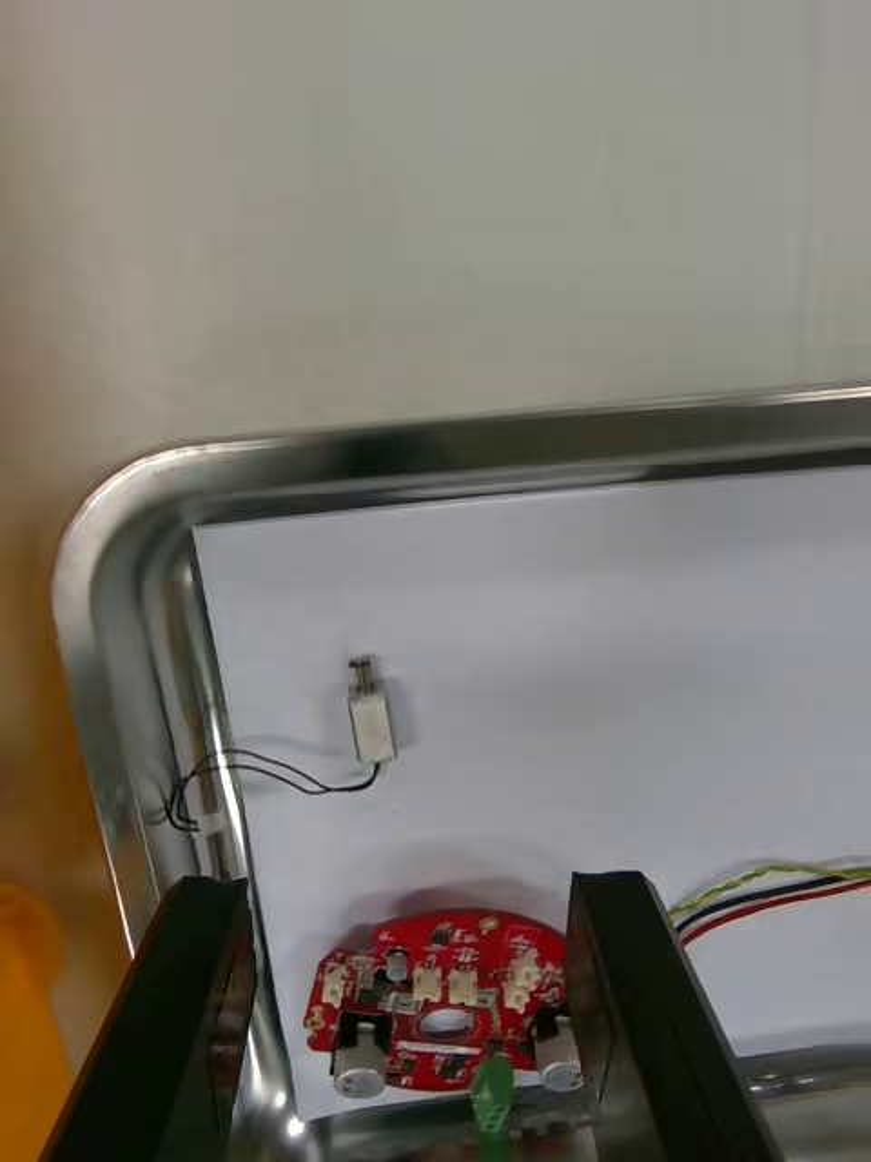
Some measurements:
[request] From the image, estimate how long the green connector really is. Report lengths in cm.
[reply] around 2.3 cm
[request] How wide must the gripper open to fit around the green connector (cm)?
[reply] around 1.4 cm
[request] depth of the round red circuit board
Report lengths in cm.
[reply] around 21.6 cm
